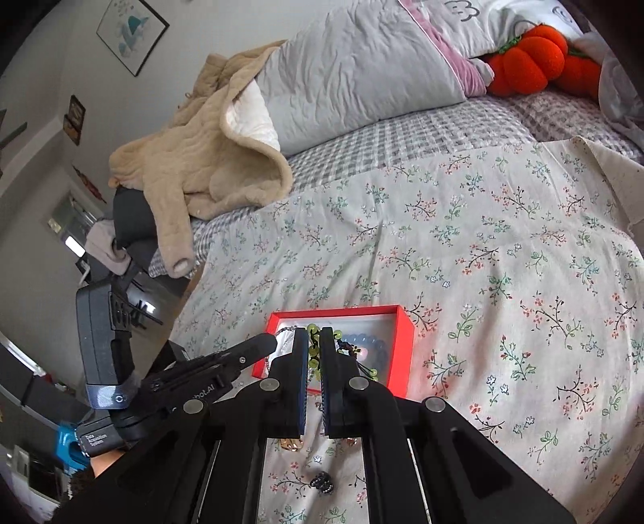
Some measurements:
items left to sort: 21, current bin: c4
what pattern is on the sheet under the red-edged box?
small flowers and leafy sprigs
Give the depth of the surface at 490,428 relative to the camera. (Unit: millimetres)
Approx. 148 mm
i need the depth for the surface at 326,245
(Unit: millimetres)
Approx. 469 mm
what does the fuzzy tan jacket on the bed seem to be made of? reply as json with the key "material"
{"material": "fleece"}
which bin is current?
bin c4
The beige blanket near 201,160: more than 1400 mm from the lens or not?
No
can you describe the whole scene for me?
a black two-jawed gripper is reaching over a bed, with a red-edged box holding beads or jewellery between its jaws and a few small items nearby. further back on the bed are a fuzzy jacket, bedding and orange pumpkin-shaped cushions. a second gripper device is on the left, and framed pictures hang on the wall.
